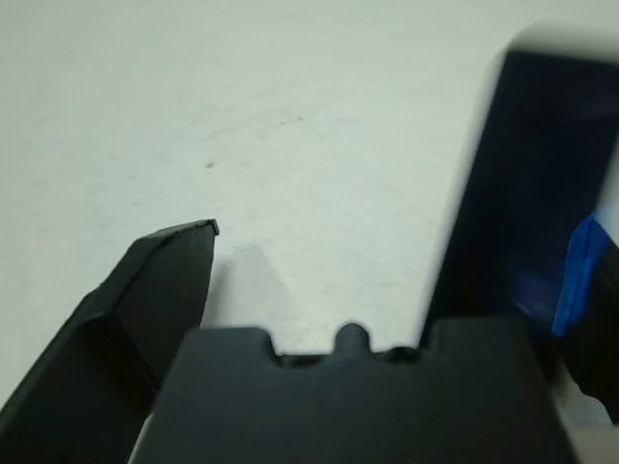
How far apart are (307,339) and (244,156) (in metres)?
0.09

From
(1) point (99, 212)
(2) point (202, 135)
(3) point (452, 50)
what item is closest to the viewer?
(1) point (99, 212)

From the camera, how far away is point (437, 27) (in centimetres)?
23.2

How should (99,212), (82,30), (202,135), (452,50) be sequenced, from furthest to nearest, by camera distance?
(82,30)
(452,50)
(202,135)
(99,212)

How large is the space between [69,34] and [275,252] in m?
0.22

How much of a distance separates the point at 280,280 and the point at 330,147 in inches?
2.69

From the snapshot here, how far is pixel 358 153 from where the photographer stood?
6.29 inches

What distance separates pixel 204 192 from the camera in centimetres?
15.2

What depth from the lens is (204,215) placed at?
14.4 centimetres

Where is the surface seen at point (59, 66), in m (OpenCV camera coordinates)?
(-0.136, -0.091, 0.228)

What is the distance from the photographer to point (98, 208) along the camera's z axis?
0.15 m

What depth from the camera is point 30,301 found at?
0.13 metres

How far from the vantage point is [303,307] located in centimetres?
11.6

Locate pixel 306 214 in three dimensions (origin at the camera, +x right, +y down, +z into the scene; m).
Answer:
(-0.001, -0.007, 0.140)

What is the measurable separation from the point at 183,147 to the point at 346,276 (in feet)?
0.32

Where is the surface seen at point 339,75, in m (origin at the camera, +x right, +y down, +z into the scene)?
(0.016, -0.082, 0.201)

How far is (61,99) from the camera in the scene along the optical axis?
0.20m

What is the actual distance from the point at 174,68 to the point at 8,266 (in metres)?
0.13

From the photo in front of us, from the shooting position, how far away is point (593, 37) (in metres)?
0.21

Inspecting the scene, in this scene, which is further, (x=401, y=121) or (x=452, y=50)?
(x=452, y=50)

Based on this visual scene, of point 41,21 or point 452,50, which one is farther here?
point 41,21

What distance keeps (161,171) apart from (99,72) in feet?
0.32

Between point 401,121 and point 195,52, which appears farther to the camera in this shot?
point 195,52
